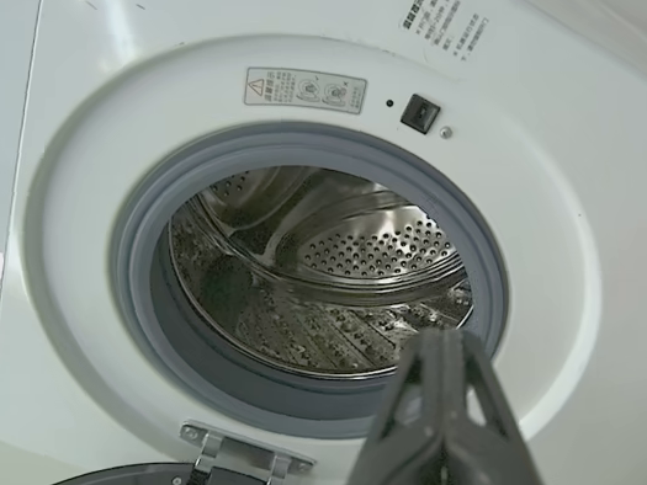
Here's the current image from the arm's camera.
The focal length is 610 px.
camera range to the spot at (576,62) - 15.1 inches.
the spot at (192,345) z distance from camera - 24.4 inches.
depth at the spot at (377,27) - 15.5 inches.
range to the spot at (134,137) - 18.9 inches.
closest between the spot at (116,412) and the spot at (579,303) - The spot at (579,303).
